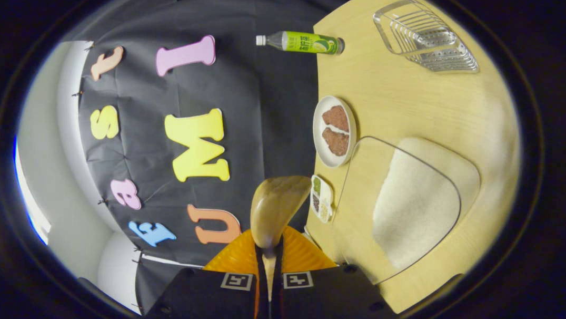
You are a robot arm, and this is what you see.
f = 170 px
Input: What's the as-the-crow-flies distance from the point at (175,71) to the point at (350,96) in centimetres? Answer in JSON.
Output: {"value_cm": 71.3}
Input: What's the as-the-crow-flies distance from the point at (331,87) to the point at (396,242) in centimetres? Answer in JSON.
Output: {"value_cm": 46.2}
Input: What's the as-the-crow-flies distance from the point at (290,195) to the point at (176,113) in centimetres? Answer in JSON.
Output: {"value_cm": 77.2}
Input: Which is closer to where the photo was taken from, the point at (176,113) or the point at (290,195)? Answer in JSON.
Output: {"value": "point at (290,195)"}
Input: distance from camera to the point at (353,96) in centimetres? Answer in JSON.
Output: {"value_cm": 35.6}
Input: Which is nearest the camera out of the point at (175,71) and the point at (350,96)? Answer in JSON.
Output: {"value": "point at (350,96)"}
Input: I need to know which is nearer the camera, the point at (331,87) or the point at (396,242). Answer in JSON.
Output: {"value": "point at (396,242)"}
